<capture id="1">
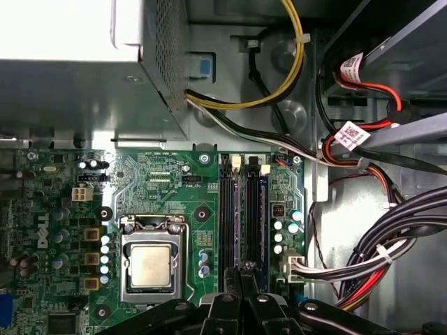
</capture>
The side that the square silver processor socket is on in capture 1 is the left.
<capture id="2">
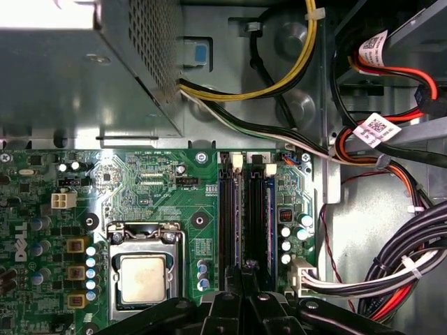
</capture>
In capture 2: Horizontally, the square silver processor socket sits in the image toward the left.
